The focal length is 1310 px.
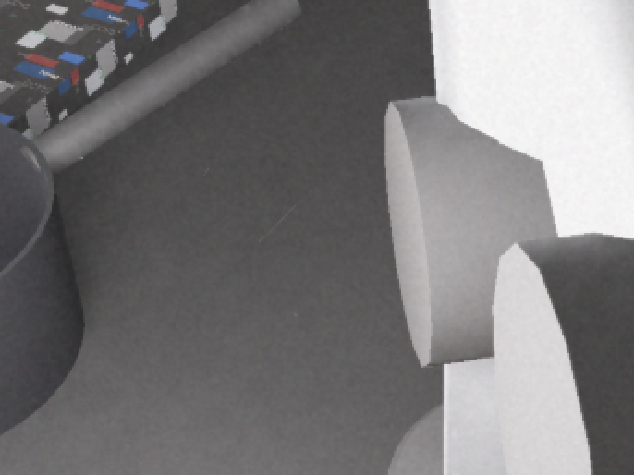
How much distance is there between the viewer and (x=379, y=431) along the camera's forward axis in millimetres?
664

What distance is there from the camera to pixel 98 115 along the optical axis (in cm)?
70.9

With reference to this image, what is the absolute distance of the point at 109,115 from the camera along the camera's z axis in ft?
2.332

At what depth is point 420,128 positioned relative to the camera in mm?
448
